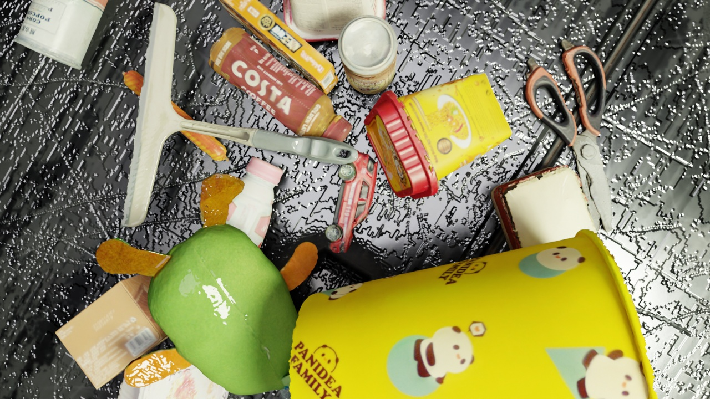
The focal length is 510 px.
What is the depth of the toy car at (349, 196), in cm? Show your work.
Endpoints: (362, 153), (340, 253)
True size ≈ 11.7 cm
Size in pixels = √((362 − 340)² + (253 − 153)²) = 102 px
Depth = focal length × true size ÷ size in pixels = 510 × 11.7 ÷ 102 = 58.5 cm
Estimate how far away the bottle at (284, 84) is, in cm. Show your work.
Endpoints: (217, 40), (343, 140)
True size ≈ 18.3 cm
Size in pixels = √((343 − 217)² + (140 − 40)²) = 161 px
Depth = focal length × true size ÷ size in pixels = 510 × 18.3 ÷ 161 = 58.0 cm
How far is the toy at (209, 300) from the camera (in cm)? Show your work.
Endpoints: (98, 247), (287, 387)
True size ≈ 23.8 cm
Size in pixels = √((287 − 98)² + (387 − 247)²) = 235 px
Depth = focal length × true size ÷ size in pixels = 510 × 23.8 ÷ 235 = 51.7 cm
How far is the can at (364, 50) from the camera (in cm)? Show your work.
Endpoints: (367, 15), (367, 94)
True size ≈ 8.4 cm
Size in pixels = 94 − 15 = 79 px
Depth = focal length × true size ÷ size in pixels = 510 × 8.4 ÷ 79 = 54.2 cm
